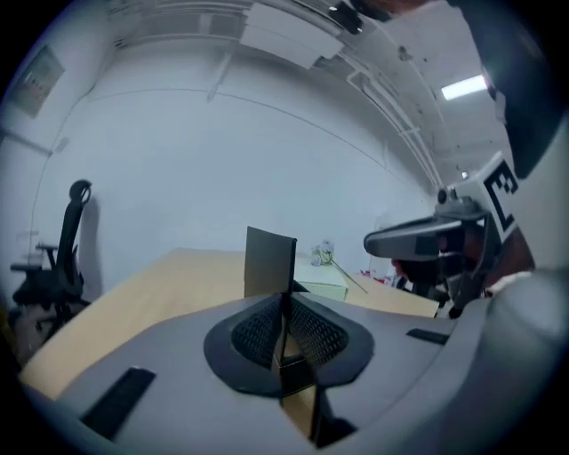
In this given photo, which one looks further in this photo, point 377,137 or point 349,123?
point 377,137

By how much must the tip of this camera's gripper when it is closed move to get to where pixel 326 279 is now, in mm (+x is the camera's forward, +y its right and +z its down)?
(286, 122, 111)

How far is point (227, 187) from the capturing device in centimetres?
93.3

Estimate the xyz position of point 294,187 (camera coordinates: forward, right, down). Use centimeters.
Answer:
(115.6, 8.2, -34.7)

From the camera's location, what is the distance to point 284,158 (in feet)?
3.643

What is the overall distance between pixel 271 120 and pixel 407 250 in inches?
55.14

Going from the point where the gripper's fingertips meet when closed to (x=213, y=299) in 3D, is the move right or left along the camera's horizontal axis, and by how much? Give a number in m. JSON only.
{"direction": "left", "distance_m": 0.206}

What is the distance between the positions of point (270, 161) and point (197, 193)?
24.77 inches

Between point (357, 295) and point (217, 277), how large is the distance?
0.516 metres

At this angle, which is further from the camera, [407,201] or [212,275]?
[407,201]

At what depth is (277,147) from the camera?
1079 millimetres

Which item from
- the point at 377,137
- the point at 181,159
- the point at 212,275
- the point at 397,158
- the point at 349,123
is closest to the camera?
the point at 212,275

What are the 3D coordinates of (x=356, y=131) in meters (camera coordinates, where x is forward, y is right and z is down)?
(1.524, 1.006, -1.343)

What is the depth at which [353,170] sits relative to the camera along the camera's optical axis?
147.3 centimetres

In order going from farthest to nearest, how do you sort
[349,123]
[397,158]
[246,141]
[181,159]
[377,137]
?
1. [397,158]
2. [377,137]
3. [349,123]
4. [246,141]
5. [181,159]

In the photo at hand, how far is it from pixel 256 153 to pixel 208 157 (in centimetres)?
37.9

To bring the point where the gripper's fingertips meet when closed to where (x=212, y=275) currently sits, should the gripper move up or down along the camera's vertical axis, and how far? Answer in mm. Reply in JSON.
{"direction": "down", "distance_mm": 136}

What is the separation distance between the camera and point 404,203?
2.160 meters

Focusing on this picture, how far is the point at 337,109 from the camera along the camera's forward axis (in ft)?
4.501

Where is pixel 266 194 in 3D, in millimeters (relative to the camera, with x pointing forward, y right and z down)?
(1056, -154, -266)

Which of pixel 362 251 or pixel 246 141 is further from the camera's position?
pixel 362 251

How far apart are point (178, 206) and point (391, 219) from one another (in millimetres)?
2777

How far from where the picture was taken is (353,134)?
148.8 cm

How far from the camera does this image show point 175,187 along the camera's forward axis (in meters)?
0.781

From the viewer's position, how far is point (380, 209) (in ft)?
5.732

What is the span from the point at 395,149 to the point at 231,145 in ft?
9.788

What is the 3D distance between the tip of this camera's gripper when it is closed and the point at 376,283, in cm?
62.0
